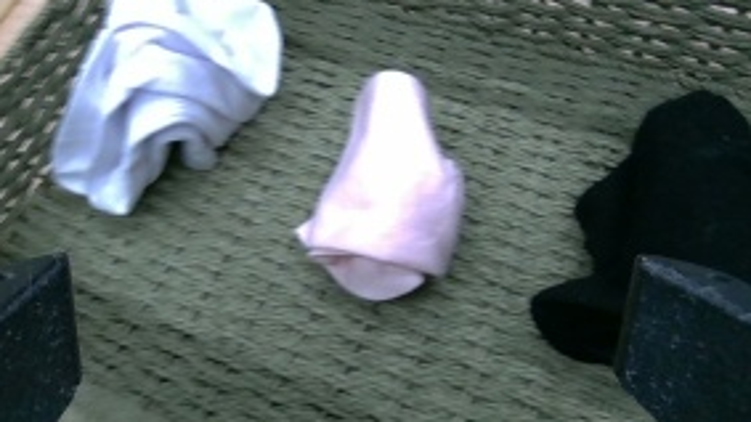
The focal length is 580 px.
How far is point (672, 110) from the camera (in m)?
0.216
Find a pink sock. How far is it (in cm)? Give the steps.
Location: (391, 187)
Edge pixels: (351, 293), (428, 124)
Size in pixels = sqrt((428 - 351)^2 + (293 - 124)^2) = 186 px
True size ≈ 7.8 cm
Depth = focal length * true size / size in pixels = 580 * 7.8 / 186 = 24.3 cm
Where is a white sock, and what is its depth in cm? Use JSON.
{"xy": [165, 80], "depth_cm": 25.0}
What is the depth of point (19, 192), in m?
0.296
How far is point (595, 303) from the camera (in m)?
0.208
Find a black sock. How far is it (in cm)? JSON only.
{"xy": [680, 203], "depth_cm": 19.8}
